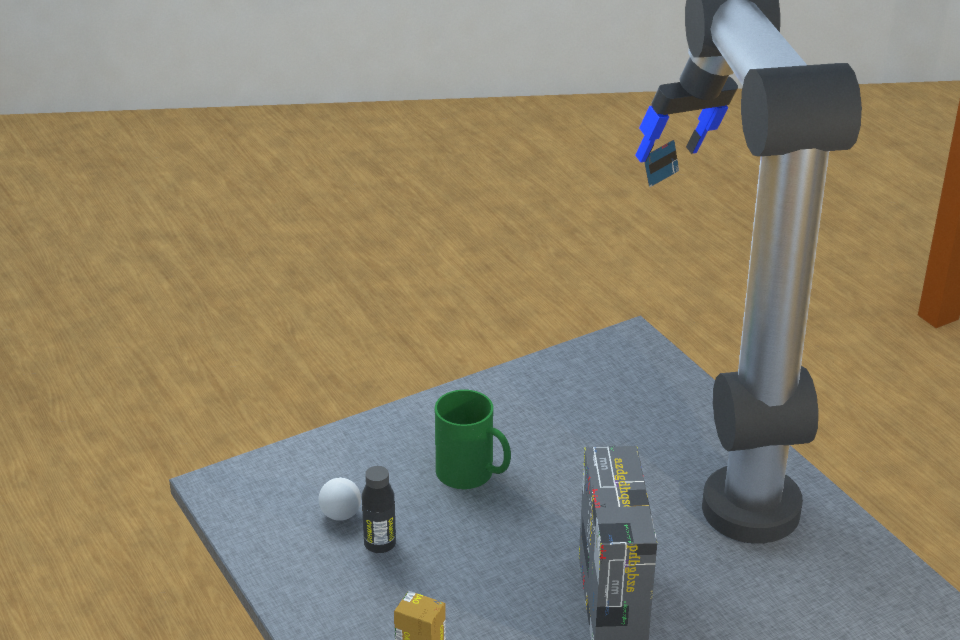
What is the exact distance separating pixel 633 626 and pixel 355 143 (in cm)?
265.7

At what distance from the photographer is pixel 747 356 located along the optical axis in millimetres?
2012

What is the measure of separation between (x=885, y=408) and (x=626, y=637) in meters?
1.67

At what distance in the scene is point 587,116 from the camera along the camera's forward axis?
14.876 ft

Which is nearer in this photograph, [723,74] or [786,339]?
[786,339]

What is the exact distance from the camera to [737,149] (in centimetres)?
438.3

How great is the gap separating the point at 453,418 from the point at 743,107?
0.63 meters

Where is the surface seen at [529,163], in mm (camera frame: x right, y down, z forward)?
(132, -418, 4316)

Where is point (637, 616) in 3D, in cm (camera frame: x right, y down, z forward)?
(18.8, 35.4, 192.9)

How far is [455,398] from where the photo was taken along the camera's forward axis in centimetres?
222.1

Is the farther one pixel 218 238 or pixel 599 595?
pixel 218 238

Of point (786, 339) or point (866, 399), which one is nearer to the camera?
point (786, 339)

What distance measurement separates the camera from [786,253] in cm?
190.8

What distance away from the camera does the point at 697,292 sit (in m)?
3.82

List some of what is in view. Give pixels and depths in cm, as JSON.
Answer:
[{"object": "box", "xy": [616, 544], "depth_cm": 186.0}, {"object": "ball", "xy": [339, 499], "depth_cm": 213.0}]

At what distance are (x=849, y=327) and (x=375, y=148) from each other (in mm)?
1402

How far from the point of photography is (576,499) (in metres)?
2.20

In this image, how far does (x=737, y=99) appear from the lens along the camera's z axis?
462.2 cm
